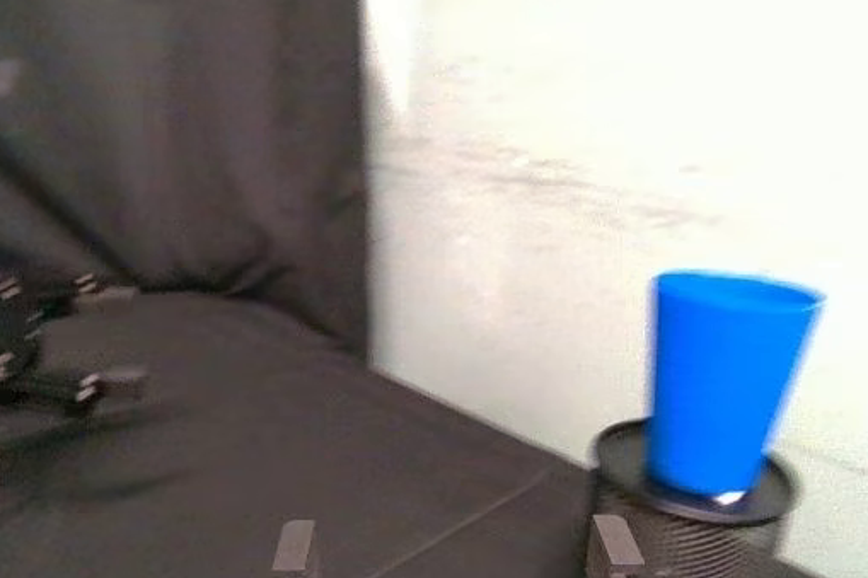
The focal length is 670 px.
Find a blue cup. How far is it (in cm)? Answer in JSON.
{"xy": [730, 331], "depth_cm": 24.5}
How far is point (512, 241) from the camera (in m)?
0.845
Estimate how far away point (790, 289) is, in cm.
28.0
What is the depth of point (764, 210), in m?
0.609
